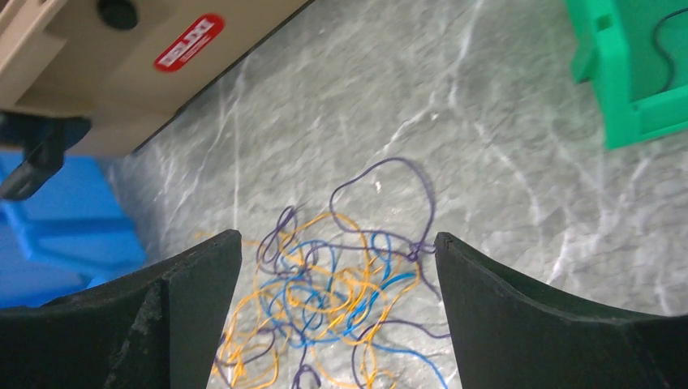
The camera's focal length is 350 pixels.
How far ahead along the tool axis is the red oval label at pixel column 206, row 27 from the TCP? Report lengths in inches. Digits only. 8.3
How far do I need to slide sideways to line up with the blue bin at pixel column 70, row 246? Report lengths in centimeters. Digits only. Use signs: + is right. -27.6
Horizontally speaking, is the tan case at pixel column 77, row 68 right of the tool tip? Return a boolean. False
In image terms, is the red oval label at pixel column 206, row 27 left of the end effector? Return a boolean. True
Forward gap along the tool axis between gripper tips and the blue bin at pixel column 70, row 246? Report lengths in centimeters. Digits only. 10.1
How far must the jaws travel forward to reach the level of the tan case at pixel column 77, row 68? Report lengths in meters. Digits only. 0.162
